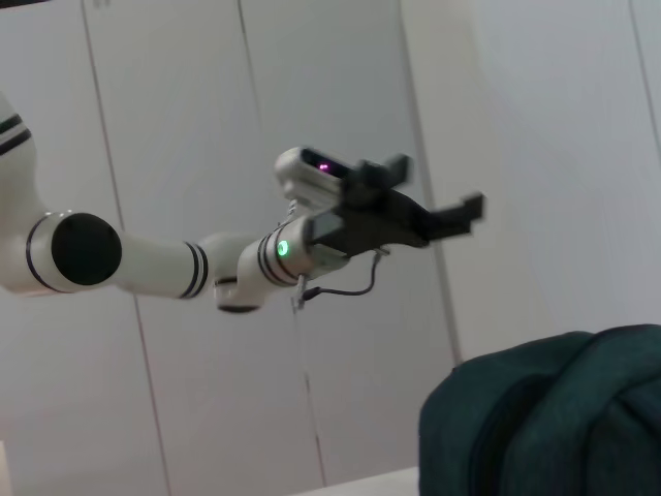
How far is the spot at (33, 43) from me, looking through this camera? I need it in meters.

1.506 m

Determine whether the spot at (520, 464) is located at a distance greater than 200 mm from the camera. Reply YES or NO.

YES

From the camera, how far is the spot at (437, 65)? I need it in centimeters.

126.4 cm

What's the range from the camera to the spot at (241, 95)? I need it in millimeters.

1503 mm

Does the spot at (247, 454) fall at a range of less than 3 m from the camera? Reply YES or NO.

YES

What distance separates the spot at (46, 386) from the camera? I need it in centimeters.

152.3 cm

